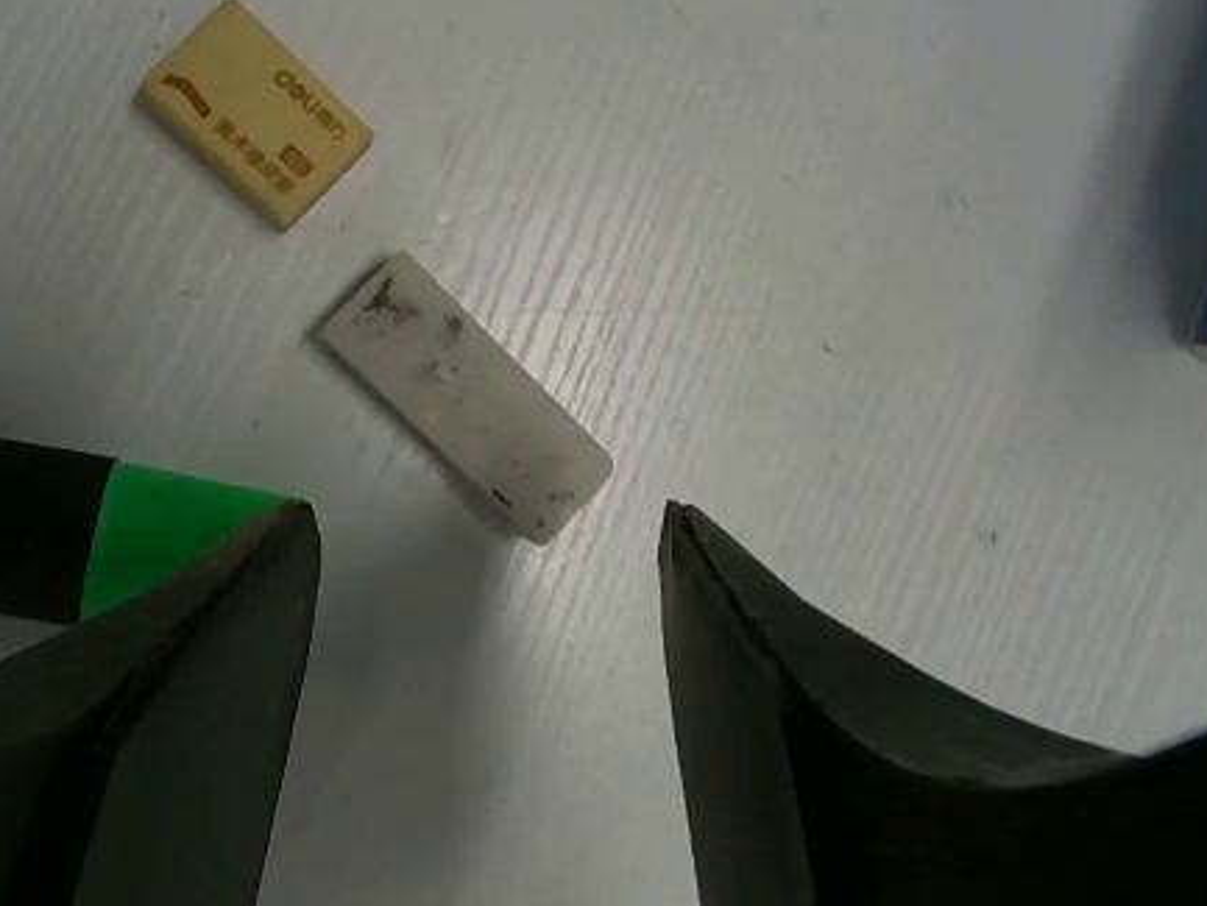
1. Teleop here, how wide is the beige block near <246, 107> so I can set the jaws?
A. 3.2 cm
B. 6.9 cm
A
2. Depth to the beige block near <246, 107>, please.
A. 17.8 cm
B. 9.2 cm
A
